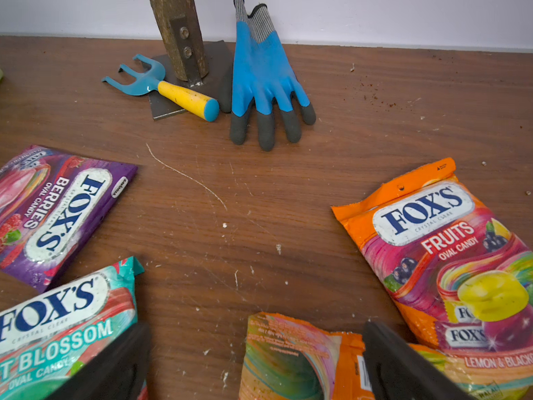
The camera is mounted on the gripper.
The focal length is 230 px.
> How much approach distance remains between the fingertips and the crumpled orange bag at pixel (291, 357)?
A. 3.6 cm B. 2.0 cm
A. 3.6 cm
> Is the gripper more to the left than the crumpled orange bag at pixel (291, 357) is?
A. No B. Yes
B. Yes
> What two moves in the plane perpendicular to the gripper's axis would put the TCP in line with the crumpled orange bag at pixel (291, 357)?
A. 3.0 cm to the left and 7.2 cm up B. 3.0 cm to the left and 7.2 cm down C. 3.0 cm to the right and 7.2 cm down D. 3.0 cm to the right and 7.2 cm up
C. 3.0 cm to the right and 7.2 cm down
